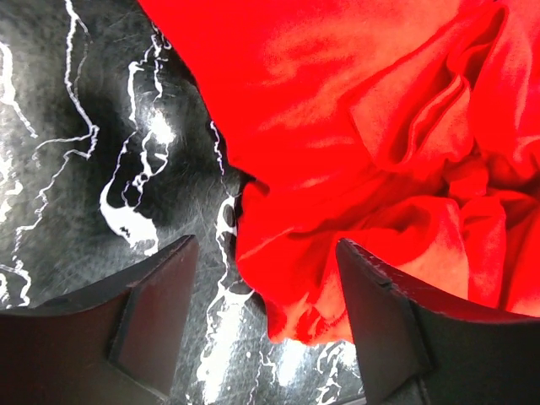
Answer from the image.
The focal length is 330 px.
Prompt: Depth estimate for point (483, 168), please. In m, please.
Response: approx. 0.212 m

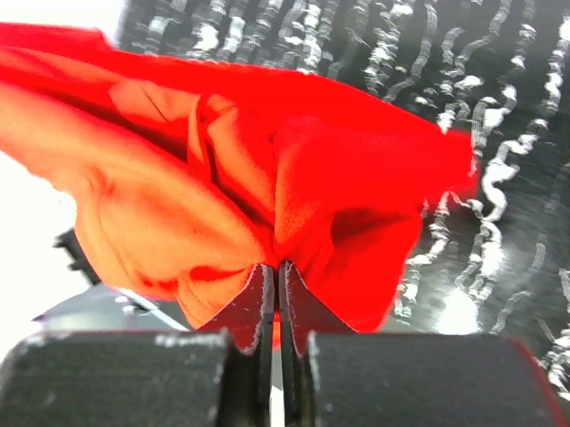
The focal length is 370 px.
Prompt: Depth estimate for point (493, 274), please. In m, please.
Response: approx. 0.400 m

